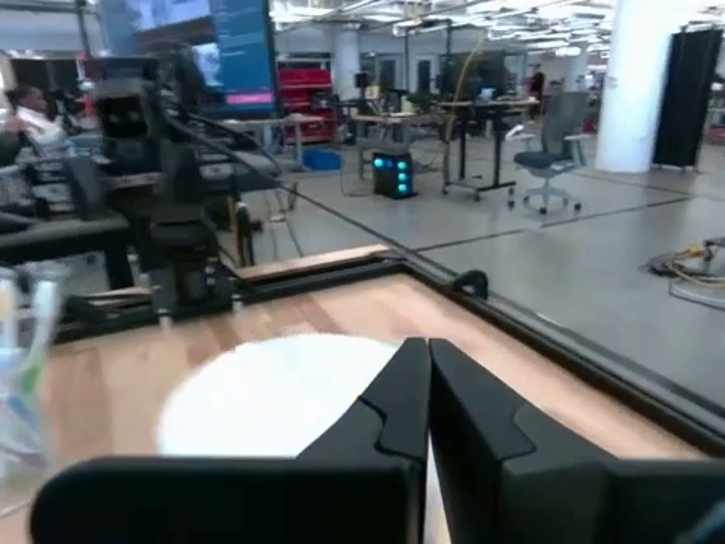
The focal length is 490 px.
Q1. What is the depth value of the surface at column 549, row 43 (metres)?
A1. 5.52 m

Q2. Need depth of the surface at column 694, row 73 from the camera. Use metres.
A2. 5.28 m

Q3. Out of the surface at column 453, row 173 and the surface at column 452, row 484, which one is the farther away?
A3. the surface at column 453, row 173

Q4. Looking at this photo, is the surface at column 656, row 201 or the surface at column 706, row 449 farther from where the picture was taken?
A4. the surface at column 656, row 201

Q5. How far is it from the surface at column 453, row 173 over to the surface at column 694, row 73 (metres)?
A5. 2.85 m

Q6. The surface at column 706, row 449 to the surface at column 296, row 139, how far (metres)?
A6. 5.87 m

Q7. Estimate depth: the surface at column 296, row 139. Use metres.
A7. 5.93 m

